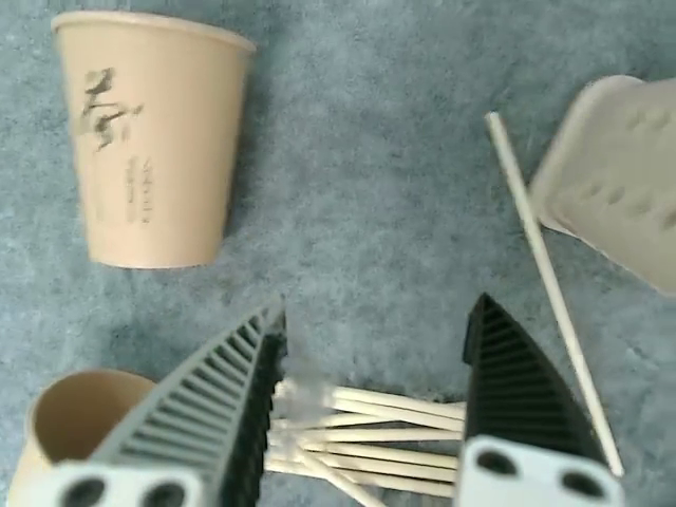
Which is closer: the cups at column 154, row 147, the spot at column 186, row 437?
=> Looks like the spot at column 186, row 437.
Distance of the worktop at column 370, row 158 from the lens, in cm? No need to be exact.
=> Depth: 21cm.
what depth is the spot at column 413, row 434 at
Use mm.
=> Approximately 228mm.
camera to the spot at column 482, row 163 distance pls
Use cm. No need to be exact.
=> Around 21cm.
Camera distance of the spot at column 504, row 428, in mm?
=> About 86mm from the camera.
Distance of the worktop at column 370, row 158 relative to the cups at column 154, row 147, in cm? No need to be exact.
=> About 9cm.
